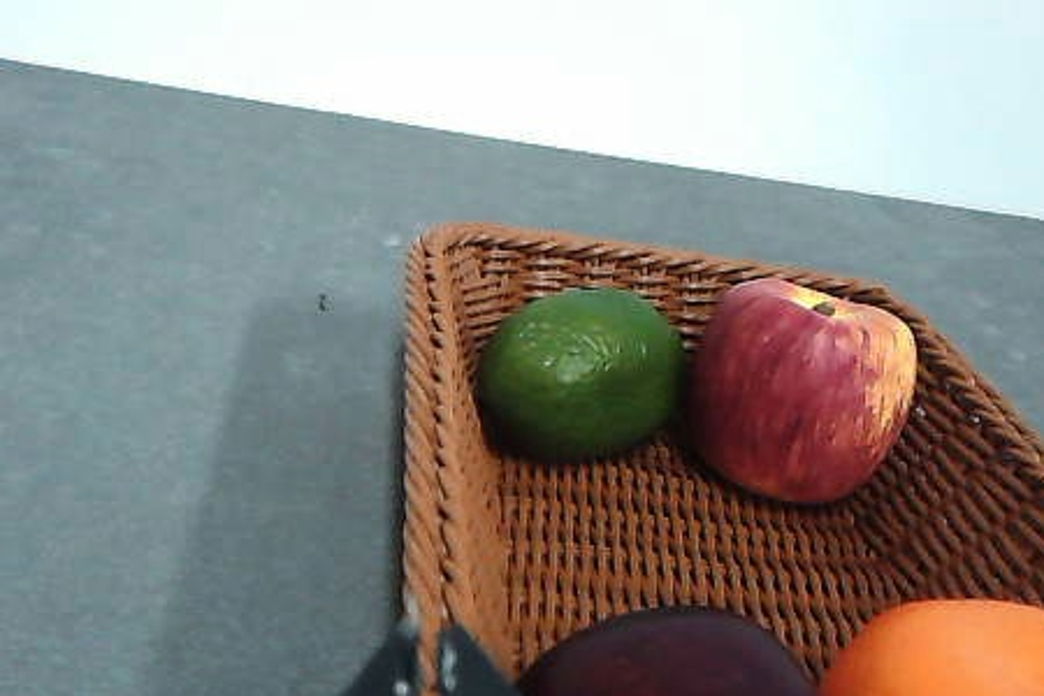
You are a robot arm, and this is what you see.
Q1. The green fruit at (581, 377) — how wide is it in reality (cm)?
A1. roughly 7.1 cm

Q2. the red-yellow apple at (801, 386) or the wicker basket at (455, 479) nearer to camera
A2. The wicker basket, by the look of it.

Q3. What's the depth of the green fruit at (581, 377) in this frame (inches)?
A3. Estimated at 13.2 in.

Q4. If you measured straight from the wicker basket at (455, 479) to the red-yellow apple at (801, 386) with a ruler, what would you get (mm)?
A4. They're about 136 mm apart.

